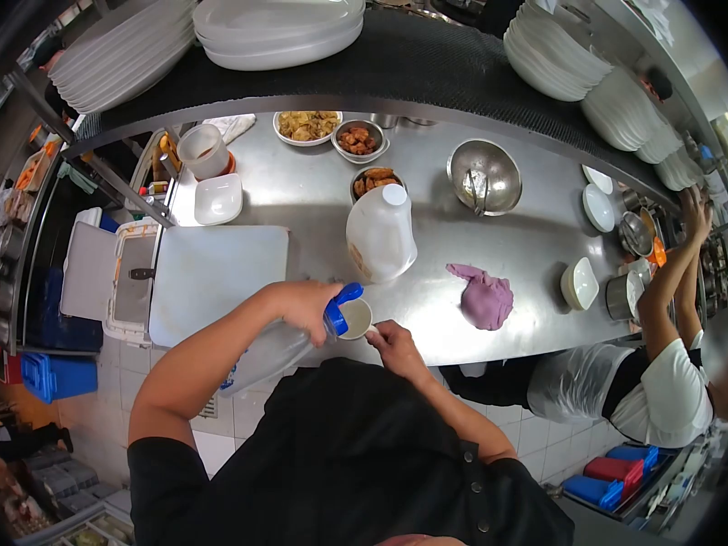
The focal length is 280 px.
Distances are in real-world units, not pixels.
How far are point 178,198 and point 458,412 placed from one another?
978 millimetres

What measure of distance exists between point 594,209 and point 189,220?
61.95 inches

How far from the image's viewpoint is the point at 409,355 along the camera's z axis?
1.557 feet

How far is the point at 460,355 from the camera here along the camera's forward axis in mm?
720

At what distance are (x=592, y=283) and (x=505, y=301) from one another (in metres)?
0.42

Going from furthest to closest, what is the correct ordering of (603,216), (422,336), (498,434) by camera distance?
1. (603,216)
2. (422,336)
3. (498,434)

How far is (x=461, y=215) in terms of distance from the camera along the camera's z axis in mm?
830

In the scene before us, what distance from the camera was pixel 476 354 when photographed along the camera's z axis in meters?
0.73

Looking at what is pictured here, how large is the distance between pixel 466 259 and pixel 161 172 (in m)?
1.35

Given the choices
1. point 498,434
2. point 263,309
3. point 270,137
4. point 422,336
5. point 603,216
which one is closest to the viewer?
point 263,309

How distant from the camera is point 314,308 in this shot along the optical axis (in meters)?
0.39

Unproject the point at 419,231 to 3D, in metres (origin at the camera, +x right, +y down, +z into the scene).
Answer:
(0.164, -0.123, 0.802)

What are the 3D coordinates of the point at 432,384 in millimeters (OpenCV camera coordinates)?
(123, 197, 458)

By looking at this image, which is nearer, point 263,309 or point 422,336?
point 263,309

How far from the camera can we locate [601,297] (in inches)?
33.30

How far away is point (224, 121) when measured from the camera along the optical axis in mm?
810

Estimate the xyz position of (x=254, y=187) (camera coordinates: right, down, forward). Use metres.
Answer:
(-0.343, -0.273, 0.809)

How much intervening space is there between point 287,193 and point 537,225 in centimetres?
86.2

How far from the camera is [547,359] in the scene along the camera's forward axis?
790mm

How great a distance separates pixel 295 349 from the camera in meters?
0.43

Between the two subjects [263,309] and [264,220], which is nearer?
[263,309]

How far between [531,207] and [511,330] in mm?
453

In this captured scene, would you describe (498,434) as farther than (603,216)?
No
